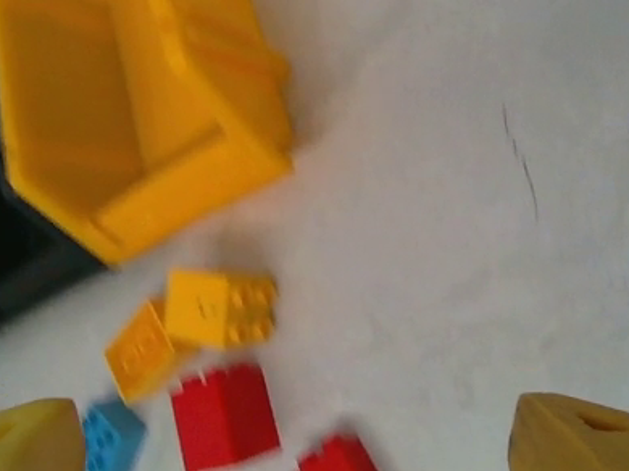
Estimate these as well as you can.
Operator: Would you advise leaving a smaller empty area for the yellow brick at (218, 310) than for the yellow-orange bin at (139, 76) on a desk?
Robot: Yes.
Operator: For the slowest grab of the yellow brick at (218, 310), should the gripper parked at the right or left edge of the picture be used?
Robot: Right.
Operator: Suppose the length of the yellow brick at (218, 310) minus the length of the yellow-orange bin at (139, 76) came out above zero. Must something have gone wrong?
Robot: Yes.
